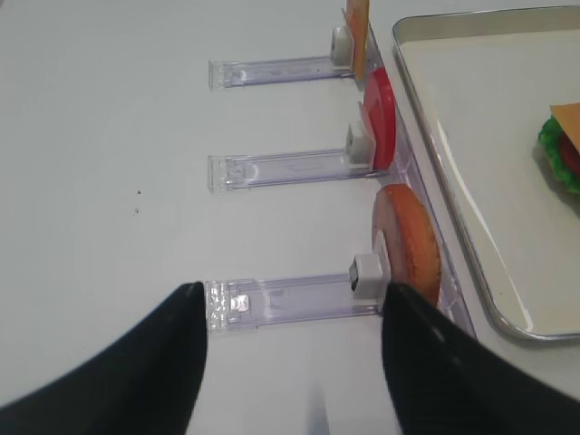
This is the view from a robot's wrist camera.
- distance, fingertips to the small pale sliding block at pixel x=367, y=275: 0.181 m
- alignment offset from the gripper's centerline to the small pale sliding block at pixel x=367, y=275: right: 0.051 m / down: 0.084 m
